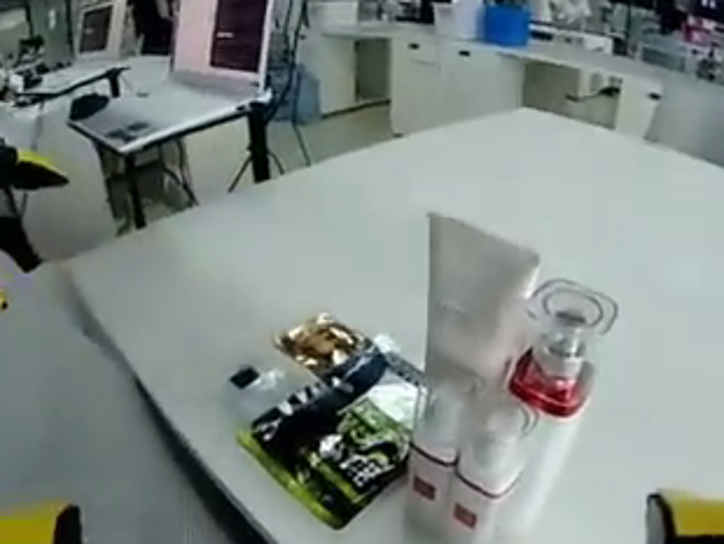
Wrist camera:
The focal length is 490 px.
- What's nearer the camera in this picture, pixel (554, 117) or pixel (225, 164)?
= pixel (554, 117)
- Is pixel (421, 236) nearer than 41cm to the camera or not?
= No
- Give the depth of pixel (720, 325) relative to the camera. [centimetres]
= 43.0
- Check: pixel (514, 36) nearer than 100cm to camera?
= No
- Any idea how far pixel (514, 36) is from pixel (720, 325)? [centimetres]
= 274.1
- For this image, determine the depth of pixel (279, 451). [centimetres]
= 32.9
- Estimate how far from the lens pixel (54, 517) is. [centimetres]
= 8.3
